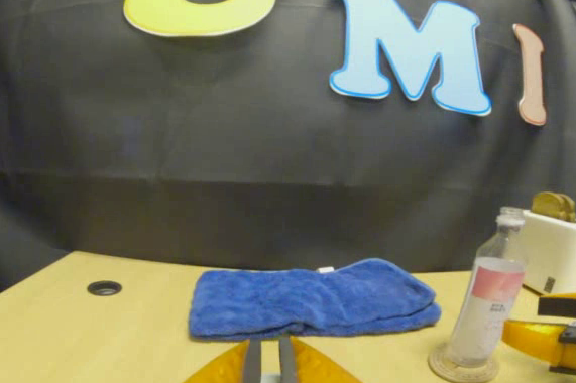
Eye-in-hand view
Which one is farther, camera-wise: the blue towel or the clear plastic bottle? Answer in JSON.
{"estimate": "blue towel"}
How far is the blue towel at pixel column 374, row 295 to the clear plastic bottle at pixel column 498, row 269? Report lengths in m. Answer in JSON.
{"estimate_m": 0.217}
